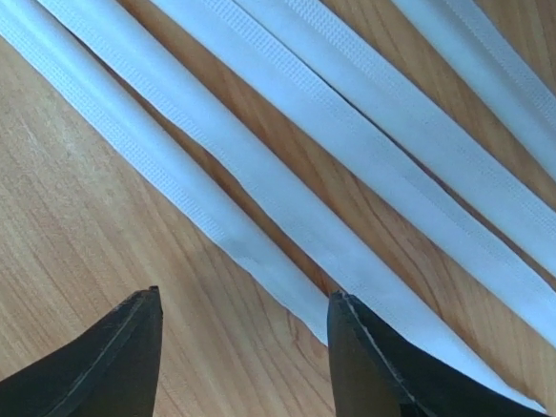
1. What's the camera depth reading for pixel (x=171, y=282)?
Maybe 6.5 in.
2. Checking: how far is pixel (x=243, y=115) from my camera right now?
Looks like 5.6 in.
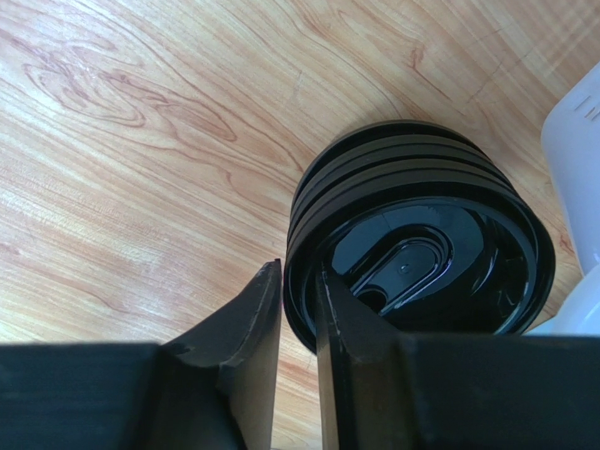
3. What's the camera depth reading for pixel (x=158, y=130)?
Maybe 6.5 in.
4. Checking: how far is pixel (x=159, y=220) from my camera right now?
Looks like 7.6 in.
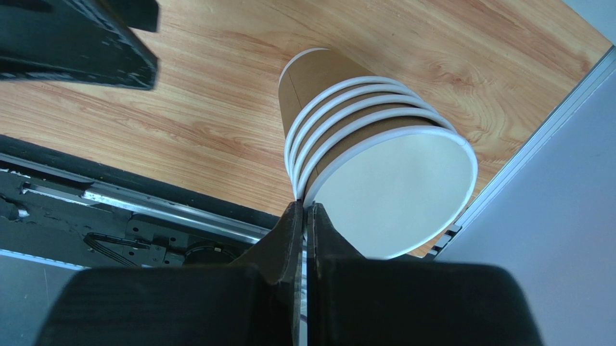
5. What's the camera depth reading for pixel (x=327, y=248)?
Maybe 3.4 in.
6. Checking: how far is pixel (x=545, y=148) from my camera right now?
Looks like 12.8 in.
